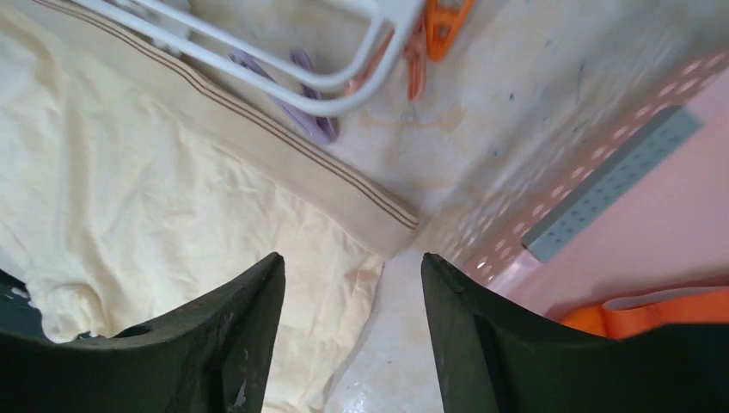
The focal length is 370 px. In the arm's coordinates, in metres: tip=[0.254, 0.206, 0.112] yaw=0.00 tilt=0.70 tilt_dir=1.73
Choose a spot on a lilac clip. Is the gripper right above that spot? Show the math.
Lilac clip: pixel (320, 126)
Going straight down, the gripper lands at: (377, 212)
Offset right in the image ≈ -0.038 m
Offset up in the image ≈ 0.055 m
Image right, in the arm's axes = (cos(yaw), sin(yaw)) = (cos(0.00), sin(0.00)) = (1.000, 0.000)
Image up, in the arm's axes = (-sin(yaw), cos(yaw)) = (0.000, 1.000)
Move = offset right × image right + offset up × image up = -0.038 × (1.000, 0.000) + 0.055 × (0.000, 1.000) = (-0.038, 0.055) m
New position = tip + move = (0.254, 0.206) + (-0.038, 0.055) = (0.216, 0.261) m
Length of the move = √((-0.038)² + 0.055²) = 0.067 m
Lined up (within 0.02 m)? 0.067 ≥ 0.02, so no
